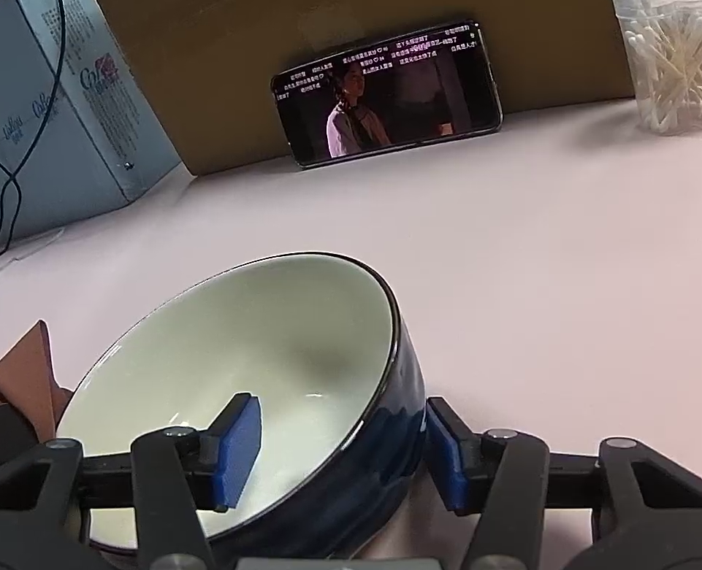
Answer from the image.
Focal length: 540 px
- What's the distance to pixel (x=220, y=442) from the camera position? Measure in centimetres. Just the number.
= 10.6
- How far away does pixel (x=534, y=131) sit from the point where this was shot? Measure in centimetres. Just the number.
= 32.3
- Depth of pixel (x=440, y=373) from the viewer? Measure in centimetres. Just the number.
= 19.4
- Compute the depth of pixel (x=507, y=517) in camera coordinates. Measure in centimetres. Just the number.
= 6.7
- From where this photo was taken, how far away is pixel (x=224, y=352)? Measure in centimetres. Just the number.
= 18.1
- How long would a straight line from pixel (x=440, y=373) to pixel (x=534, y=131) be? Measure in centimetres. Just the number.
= 20.0
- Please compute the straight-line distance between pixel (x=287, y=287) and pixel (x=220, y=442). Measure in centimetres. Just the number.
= 7.4
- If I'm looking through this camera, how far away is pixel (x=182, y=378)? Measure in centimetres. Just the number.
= 17.8
